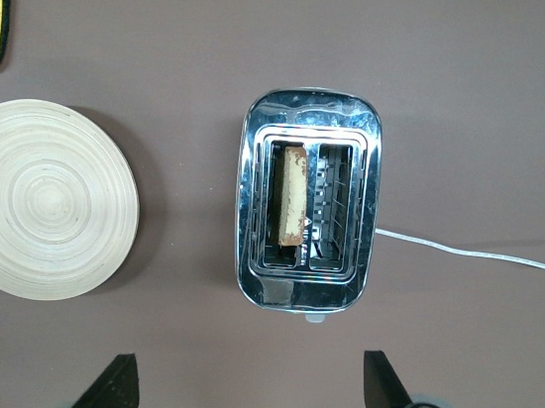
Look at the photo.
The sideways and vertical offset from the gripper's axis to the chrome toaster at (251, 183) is 1 cm left and 7 cm up.
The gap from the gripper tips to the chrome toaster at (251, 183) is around 27 cm.
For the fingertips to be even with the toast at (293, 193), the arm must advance 22 cm.
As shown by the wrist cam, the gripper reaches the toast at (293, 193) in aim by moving up.
